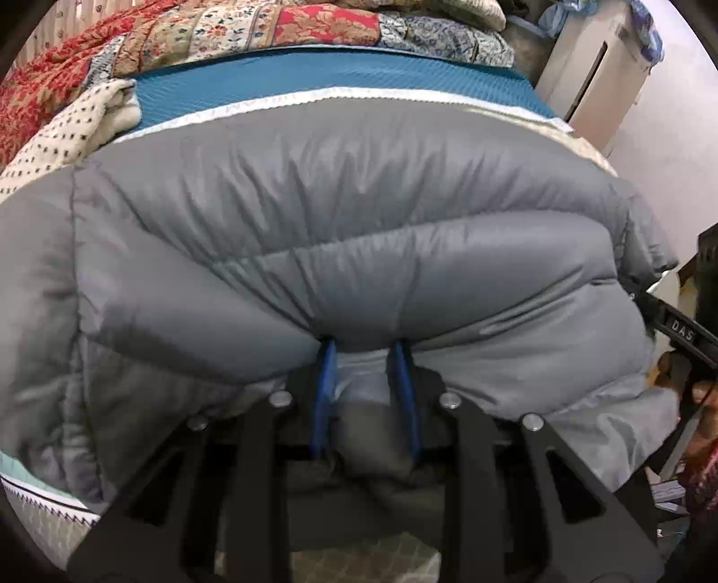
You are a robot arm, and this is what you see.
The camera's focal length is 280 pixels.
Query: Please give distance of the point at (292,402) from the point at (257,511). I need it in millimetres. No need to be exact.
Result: 37
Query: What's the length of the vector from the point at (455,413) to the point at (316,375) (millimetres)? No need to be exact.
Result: 48
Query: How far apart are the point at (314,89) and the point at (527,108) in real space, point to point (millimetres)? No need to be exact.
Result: 488
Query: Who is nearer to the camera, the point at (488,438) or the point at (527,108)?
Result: point at (488,438)
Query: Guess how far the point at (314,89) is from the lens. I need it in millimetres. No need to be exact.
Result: 328
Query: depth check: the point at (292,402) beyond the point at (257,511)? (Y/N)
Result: Y
